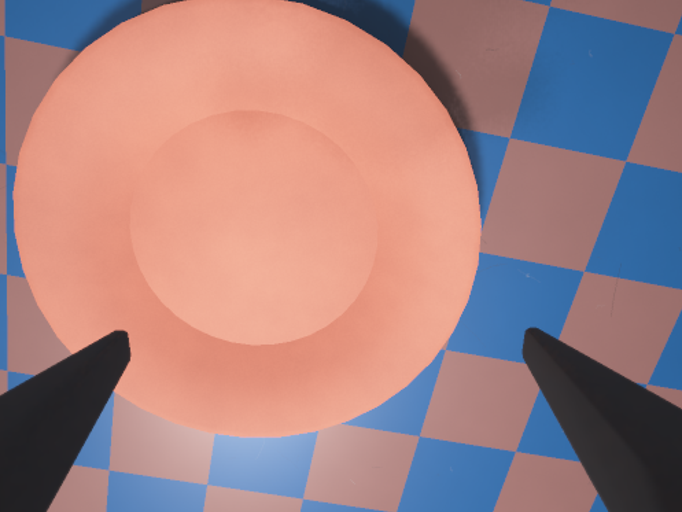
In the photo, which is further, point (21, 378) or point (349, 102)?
point (21, 378)

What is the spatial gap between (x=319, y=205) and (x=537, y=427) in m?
0.17

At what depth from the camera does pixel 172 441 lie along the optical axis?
271 millimetres

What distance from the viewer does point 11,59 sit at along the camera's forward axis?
202 mm

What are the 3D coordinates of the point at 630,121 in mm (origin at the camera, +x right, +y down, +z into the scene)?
(122, -57, 215)

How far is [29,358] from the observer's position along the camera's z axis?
0.25 m

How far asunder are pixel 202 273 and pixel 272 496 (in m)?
0.14

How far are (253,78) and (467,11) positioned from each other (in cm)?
8.9

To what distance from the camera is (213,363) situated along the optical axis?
24.4 cm

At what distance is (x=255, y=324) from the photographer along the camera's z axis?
0.794 ft

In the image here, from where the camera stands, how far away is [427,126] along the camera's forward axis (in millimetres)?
198

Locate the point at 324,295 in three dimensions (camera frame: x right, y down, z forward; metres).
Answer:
(-0.008, 0.018, 0.237)

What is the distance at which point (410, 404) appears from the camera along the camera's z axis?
0.27 metres

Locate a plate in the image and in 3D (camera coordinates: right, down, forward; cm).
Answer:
(249, 214), at (-4.0, -1.8, 22.3)

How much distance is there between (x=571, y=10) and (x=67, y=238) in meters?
0.23

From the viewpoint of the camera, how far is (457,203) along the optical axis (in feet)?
0.69
